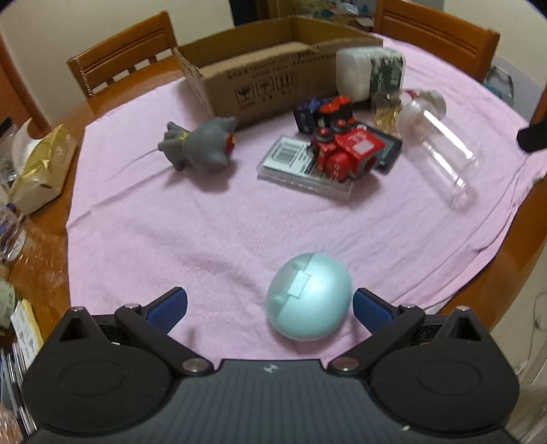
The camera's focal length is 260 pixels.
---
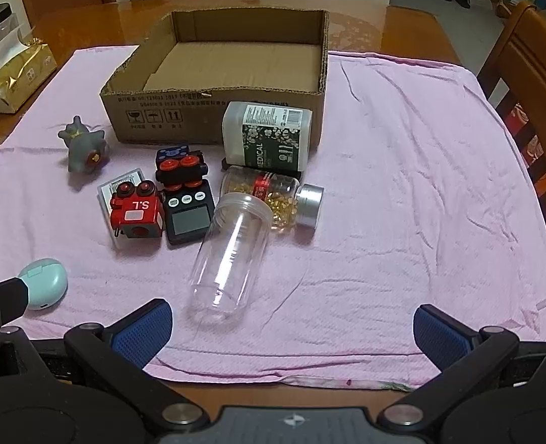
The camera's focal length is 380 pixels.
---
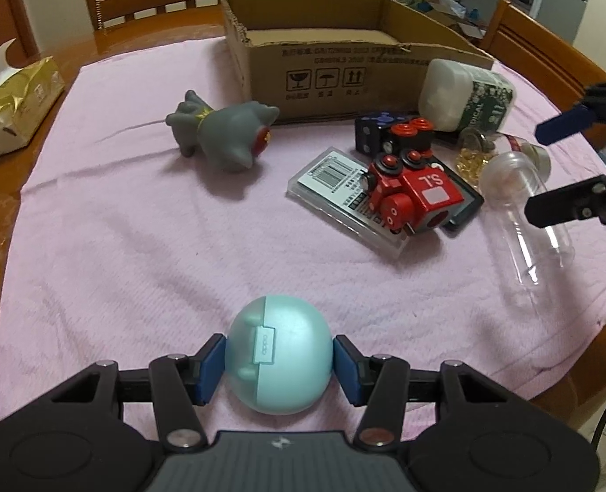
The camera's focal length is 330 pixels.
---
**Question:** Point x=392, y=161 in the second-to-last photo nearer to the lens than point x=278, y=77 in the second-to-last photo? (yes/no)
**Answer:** Yes.

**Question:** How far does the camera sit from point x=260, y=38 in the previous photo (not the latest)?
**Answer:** 548 mm, roughly.

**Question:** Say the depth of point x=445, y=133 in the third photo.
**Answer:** About 272 mm from the camera.

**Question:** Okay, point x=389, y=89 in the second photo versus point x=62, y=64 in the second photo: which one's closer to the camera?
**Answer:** Point x=389, y=89 in the second photo sits closer.

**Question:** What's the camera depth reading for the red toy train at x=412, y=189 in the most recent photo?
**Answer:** It's 182 mm away.

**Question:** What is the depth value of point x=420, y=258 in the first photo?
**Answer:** The depth is 170 mm.

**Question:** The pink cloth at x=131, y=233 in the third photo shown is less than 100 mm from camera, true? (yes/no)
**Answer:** No.

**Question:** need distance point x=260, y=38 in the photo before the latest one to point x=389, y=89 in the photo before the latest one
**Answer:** Just about 221 mm.

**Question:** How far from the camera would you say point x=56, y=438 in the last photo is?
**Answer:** Maybe 44 mm.

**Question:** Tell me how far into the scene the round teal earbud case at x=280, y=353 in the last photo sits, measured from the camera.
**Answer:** Close to 130 mm.

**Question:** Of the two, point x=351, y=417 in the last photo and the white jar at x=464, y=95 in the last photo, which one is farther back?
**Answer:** The white jar at x=464, y=95 in the last photo, by depth.

